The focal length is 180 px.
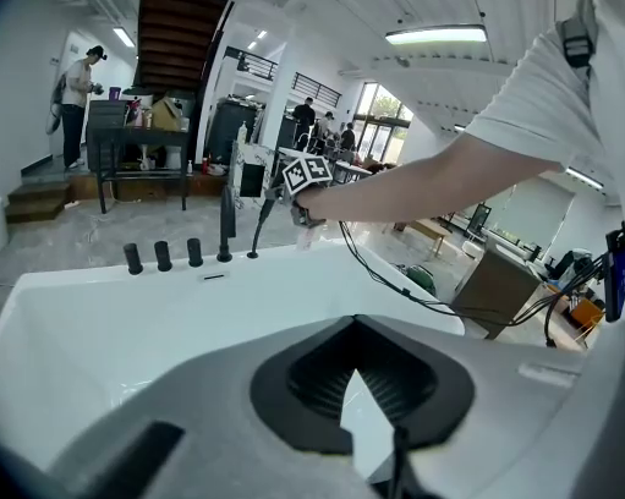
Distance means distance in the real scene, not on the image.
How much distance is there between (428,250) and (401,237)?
51.1cm

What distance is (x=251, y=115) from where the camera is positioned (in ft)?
7.58

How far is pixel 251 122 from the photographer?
2384 mm

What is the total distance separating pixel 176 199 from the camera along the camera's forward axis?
6.986 ft

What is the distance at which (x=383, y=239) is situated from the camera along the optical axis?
2710 millimetres

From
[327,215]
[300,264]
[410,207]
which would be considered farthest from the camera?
[300,264]

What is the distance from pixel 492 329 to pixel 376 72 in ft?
14.28

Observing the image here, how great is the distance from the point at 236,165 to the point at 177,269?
1.88m

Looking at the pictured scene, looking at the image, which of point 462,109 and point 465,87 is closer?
point 465,87

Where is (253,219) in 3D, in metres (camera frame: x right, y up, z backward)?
(-0.720, 0.354, -2.232)

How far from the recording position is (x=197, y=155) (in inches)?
89.57

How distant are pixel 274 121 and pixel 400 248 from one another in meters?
2.62

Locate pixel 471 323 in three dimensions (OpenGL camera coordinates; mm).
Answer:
(1496, -778, -1351)

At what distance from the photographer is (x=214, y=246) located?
1.65 m

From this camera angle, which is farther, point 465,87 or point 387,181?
point 465,87

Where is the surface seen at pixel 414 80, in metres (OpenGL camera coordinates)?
(1.856, 3.315, -2.369)

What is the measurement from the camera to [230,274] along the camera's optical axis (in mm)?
652

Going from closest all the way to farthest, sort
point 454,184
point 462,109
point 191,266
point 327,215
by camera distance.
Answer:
point 454,184 → point 327,215 → point 191,266 → point 462,109

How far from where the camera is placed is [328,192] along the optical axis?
0.38 meters

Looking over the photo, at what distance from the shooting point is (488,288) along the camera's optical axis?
1002mm

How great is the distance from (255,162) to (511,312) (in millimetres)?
2958

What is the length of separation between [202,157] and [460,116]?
213.12 inches
